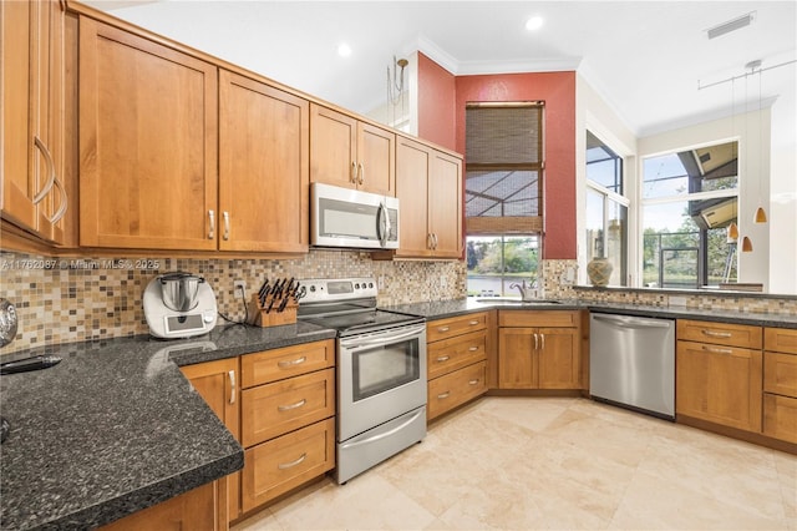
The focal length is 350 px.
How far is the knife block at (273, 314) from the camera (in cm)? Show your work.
Edge pixels: (248, 310), (297, 310)
Real size ≈ 29.6 cm
Apparent size = 297 − 248 = 49 px
Depth = focal length × real size / apparent size = 350 × 29.6 / 49 = 211.4 cm
